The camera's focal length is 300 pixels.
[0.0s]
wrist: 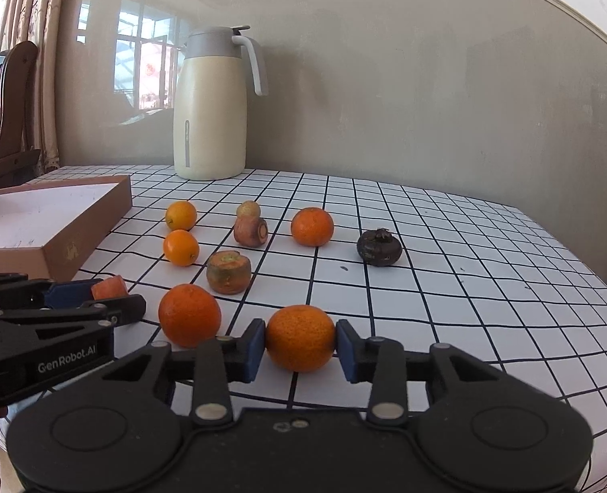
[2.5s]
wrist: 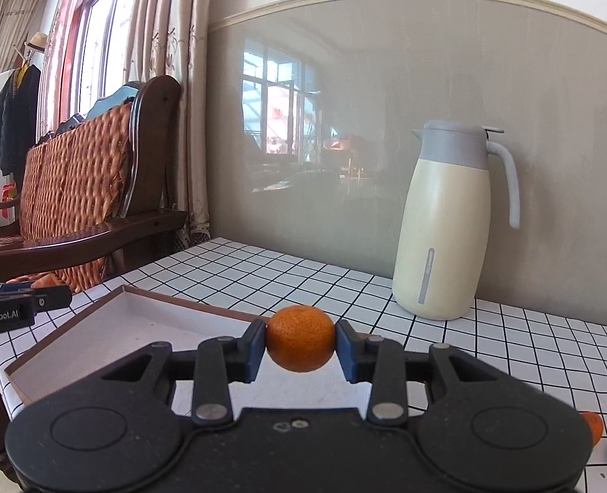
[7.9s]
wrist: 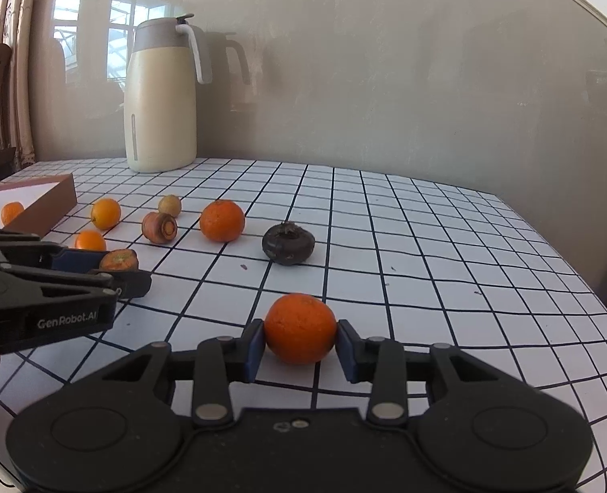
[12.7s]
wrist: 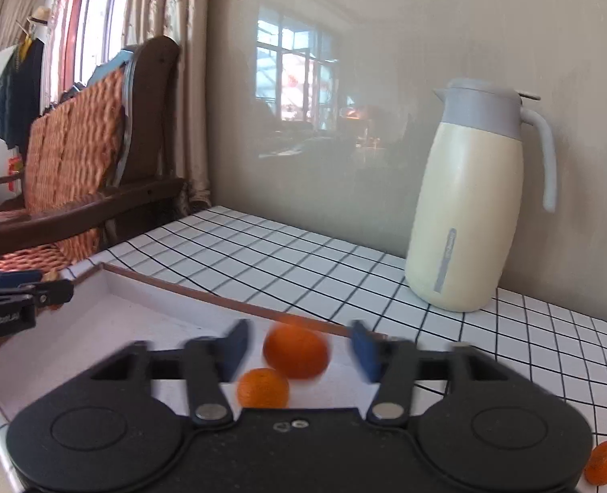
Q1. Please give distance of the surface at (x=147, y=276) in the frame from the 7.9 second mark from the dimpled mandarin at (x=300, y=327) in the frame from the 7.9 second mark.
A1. Looks like 12.5 centimeters.

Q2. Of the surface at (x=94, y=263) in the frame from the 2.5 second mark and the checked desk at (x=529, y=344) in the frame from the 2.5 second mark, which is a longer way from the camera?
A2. the surface at (x=94, y=263) in the frame from the 2.5 second mark

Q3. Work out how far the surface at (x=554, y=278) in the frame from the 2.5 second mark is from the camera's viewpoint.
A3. 39.6 centimeters from the camera.

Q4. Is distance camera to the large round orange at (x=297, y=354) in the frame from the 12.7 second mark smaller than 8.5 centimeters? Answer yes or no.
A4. No.

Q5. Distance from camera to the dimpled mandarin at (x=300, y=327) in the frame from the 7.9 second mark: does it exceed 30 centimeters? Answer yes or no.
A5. No.

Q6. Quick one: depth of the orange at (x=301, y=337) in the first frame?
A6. Its depth is about 13.2 centimeters.

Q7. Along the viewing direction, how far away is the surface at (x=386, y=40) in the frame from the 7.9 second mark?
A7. 43.5 centimeters.

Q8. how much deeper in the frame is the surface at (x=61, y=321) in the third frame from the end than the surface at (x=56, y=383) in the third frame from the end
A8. Estimated 10.8 centimeters.

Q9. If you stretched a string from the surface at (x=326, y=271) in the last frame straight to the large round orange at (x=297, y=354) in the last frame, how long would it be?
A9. Best guess: 29.3 centimeters.

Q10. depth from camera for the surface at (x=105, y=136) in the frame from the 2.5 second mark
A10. Looks like 62.9 centimeters.

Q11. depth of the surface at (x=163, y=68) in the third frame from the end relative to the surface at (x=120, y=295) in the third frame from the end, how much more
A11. Around 28.6 centimeters deeper.

